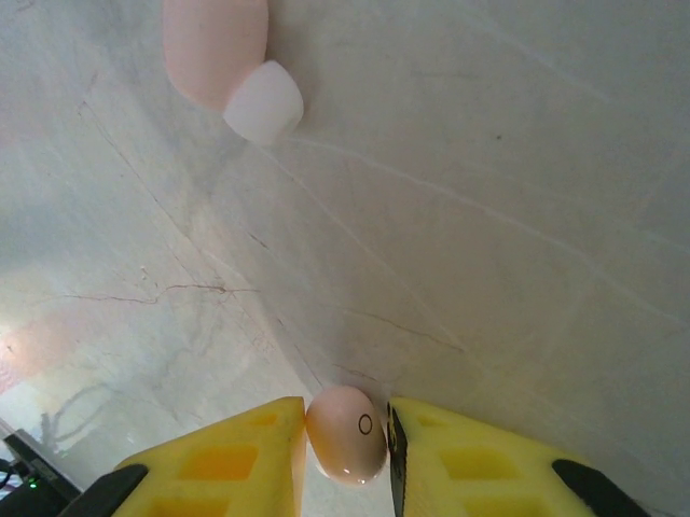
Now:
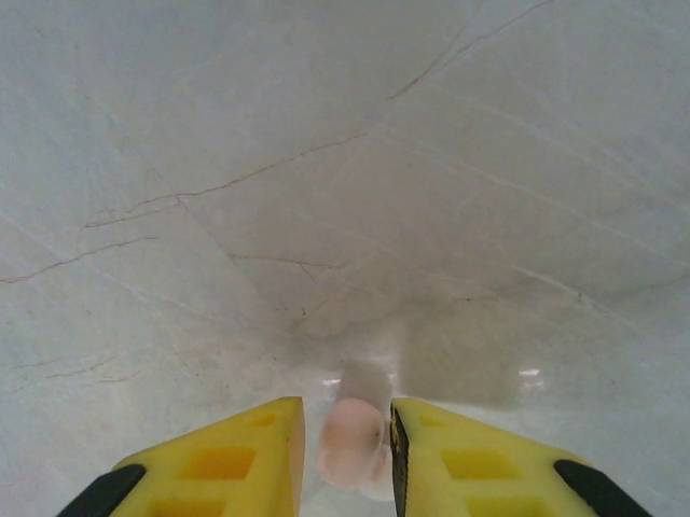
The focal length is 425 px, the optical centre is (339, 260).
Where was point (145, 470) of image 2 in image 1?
on the gripper
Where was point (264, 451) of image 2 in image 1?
on the gripper
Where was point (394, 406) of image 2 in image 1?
on the gripper
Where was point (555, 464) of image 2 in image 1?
on the gripper
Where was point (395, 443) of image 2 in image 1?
on the gripper
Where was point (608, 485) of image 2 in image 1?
on the gripper
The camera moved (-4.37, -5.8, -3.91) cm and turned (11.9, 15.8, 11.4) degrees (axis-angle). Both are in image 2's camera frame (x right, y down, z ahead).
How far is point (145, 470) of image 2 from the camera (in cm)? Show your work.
Same point in image 1: it moves with the camera, so can't triangulate
Depth ~ 6.2 cm
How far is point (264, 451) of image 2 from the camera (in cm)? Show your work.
Same point in image 1: it moves with the camera, so can't triangulate
Depth ~ 6.7 cm
